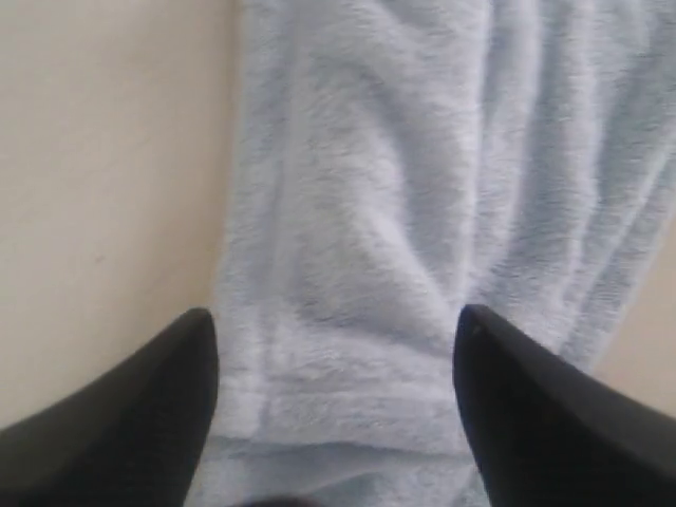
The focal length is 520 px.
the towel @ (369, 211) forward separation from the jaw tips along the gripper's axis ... 2.8in
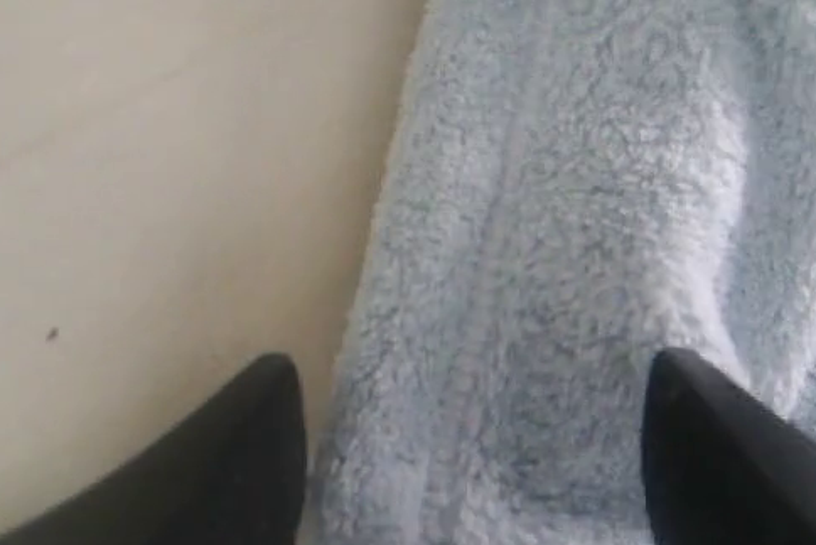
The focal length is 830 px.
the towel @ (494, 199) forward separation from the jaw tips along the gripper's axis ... 1.3in
